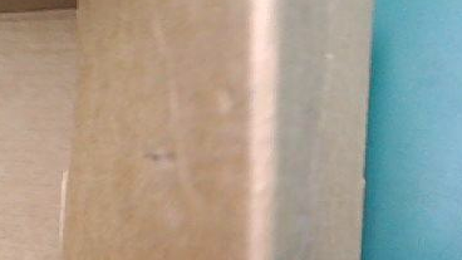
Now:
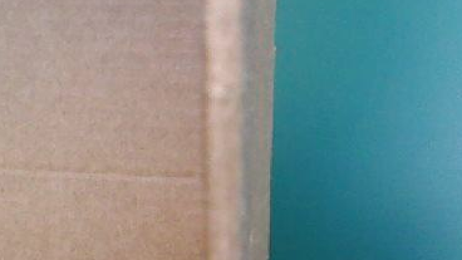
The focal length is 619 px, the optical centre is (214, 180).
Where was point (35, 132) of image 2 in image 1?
out of view
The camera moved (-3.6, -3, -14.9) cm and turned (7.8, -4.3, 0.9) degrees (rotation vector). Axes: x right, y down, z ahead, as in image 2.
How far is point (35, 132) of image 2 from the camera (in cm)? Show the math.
Same point in image 1: out of view, so can't triangulate
Depth ≈ 17.8 cm
